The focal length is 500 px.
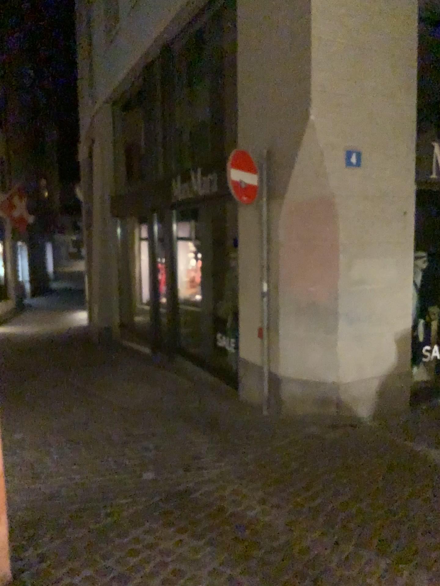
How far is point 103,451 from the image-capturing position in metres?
4.14

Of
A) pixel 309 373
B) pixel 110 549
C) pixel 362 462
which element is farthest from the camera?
pixel 309 373

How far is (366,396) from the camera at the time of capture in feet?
15.7

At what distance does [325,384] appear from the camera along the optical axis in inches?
187

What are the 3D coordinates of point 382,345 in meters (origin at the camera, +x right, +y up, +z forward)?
(1.62, -0.58, 4.89)

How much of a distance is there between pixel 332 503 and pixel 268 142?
10.8 ft

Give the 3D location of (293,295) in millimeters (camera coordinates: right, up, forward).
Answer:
(727, -86, 4848)

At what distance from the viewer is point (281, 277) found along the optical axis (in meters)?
4.90

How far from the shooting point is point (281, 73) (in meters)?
4.56

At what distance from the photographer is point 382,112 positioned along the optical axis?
4.66 m

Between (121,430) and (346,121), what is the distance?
3.54 meters

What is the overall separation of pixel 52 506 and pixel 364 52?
445 cm

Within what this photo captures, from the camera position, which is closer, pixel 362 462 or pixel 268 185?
pixel 362 462

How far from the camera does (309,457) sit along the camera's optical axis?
12.9 ft

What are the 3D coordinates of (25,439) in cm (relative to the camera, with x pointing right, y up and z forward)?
(-177, -140, 452)

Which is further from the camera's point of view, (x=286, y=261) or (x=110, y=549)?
(x=286, y=261)

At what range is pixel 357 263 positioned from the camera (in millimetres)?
4734

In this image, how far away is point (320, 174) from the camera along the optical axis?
4.48 m

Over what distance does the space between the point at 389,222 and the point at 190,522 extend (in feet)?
10.9

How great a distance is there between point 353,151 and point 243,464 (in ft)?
9.63

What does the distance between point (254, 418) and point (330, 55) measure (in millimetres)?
3440

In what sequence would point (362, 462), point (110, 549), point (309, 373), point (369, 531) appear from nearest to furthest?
point (110, 549), point (369, 531), point (362, 462), point (309, 373)

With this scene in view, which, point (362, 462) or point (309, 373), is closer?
point (362, 462)
